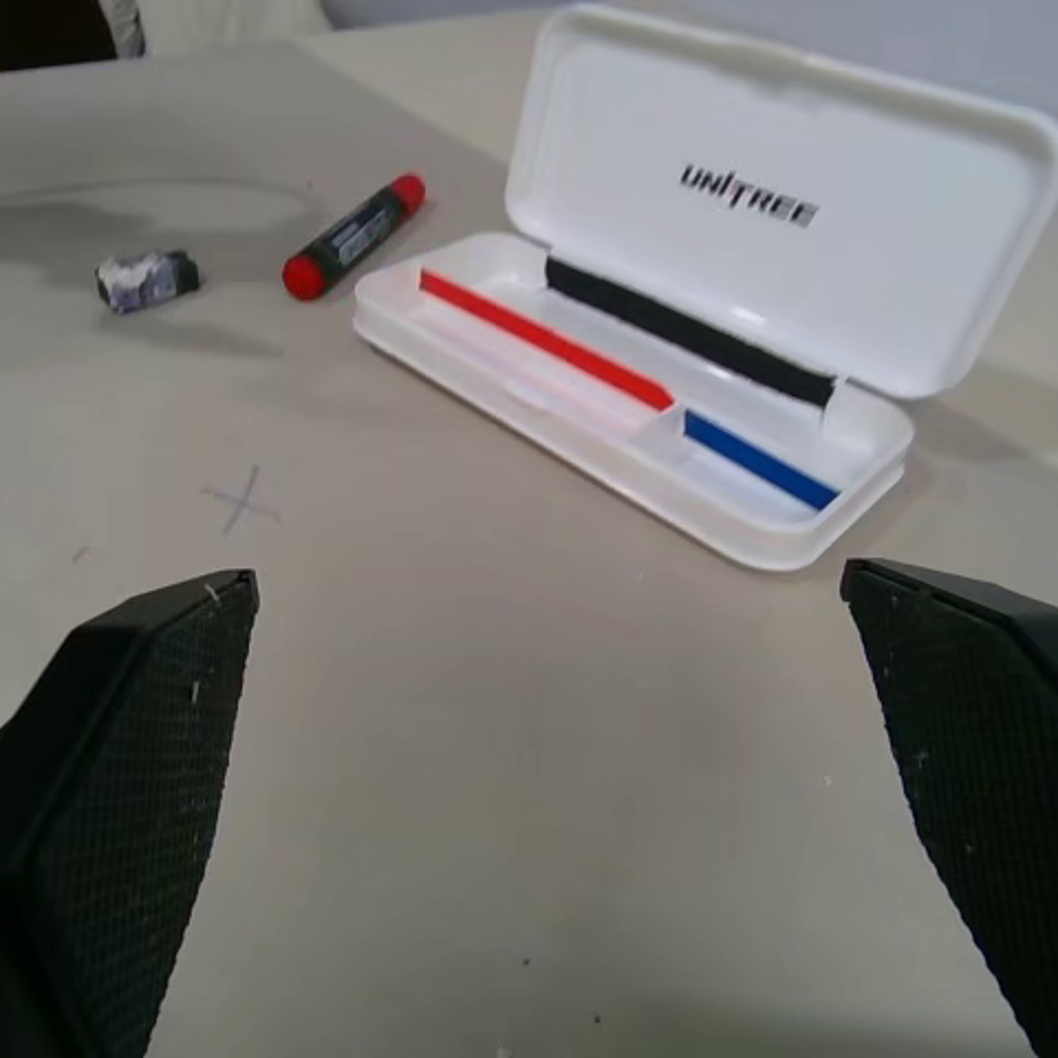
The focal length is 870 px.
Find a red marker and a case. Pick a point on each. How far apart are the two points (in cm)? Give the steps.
Red marker: at (360, 232), depth ~ 39.6 cm
Case: at (832, 214), depth ~ 30.0 cm
Gap in the image plane ~ 18.1 cm
Depth gap = 39.6 - 30.0 = 9.6 cm
Distance = sqrt(gap in the image plane**2 + depth gap**2) = sqrt(18.1**2 + 9.6**2) = 20.5 cm
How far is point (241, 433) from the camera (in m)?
0.297
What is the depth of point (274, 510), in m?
0.266
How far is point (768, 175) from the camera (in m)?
0.312
